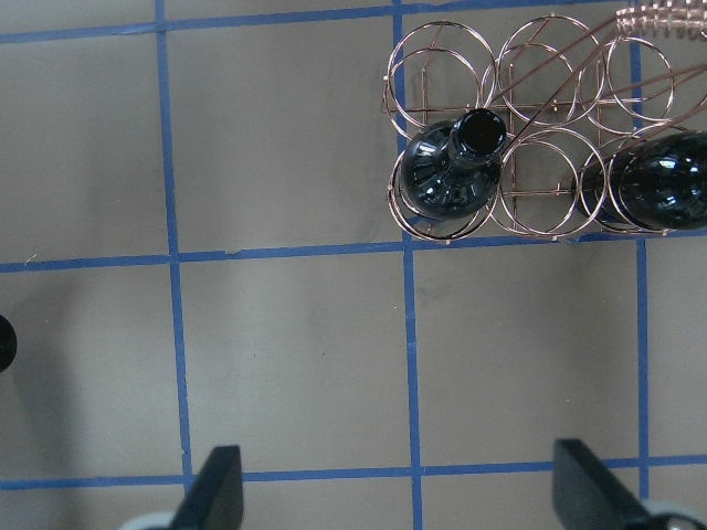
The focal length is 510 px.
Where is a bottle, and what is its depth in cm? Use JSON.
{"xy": [462, 148], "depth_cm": 27.2}
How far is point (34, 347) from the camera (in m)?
0.543
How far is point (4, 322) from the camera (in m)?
0.495
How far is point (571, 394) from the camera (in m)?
0.530
